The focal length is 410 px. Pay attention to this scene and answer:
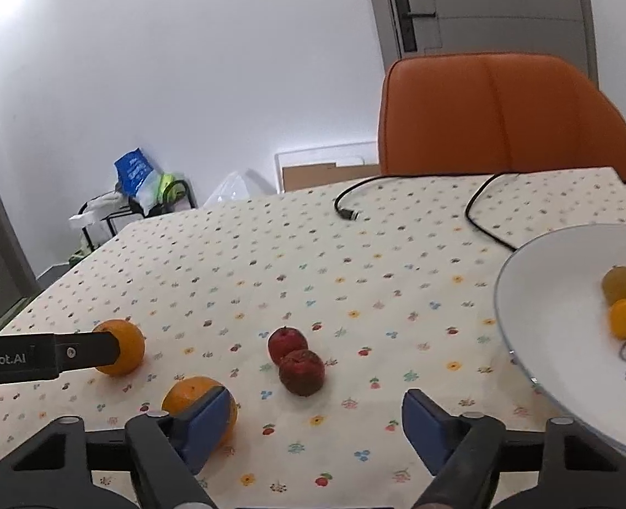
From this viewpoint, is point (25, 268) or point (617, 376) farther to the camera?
point (25, 268)

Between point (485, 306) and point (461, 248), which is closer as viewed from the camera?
point (485, 306)

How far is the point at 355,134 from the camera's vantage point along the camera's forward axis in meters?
1.689

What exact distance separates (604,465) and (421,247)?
11.52 inches

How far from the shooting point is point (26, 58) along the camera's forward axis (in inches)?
69.63

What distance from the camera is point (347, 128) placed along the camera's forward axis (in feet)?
5.526

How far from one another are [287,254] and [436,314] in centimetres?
16.3

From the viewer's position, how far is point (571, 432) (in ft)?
0.237

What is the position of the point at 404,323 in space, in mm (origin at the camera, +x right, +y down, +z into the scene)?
(59, 43, 258)

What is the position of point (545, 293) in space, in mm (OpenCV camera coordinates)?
(142, 21, 222)

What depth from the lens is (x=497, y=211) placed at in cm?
38.0

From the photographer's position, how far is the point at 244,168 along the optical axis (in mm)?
1866

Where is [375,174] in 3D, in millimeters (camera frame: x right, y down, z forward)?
(252, -330, 1652)

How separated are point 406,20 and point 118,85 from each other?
4.498 ft

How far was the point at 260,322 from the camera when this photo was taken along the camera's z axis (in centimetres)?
29.4

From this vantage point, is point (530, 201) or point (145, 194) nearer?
point (530, 201)

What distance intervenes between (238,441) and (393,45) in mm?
1607

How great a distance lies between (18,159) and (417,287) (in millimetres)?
2759

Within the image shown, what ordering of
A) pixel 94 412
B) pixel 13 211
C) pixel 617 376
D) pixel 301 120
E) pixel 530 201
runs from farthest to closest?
pixel 13 211
pixel 301 120
pixel 530 201
pixel 94 412
pixel 617 376

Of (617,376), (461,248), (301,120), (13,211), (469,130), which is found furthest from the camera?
(13,211)

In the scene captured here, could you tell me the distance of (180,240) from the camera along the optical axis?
1.595ft

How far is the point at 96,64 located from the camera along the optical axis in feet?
5.695

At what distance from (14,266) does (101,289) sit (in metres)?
2.560
